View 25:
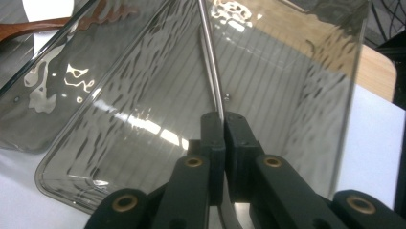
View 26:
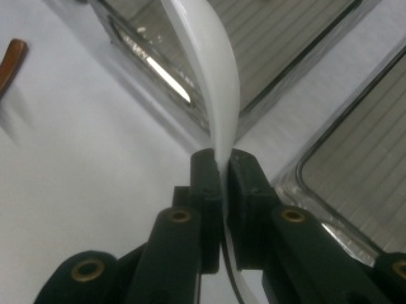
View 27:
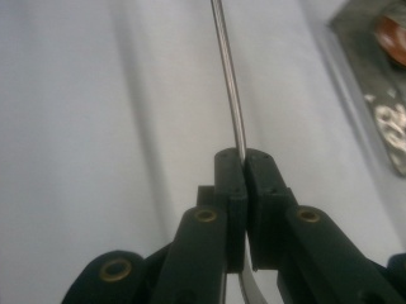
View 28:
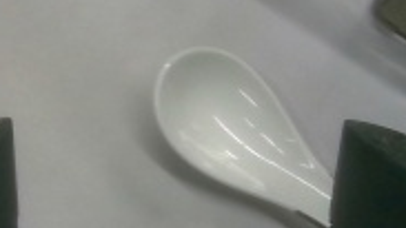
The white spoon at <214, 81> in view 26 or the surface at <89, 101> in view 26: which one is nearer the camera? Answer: The white spoon at <214, 81> in view 26
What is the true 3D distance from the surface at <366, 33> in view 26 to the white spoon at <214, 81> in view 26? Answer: 212 millimeters
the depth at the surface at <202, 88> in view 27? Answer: 191 millimeters
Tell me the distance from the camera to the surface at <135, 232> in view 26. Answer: 212 millimeters
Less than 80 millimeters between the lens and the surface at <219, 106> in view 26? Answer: No
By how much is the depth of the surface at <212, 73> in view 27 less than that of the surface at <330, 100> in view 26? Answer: 33 millimeters
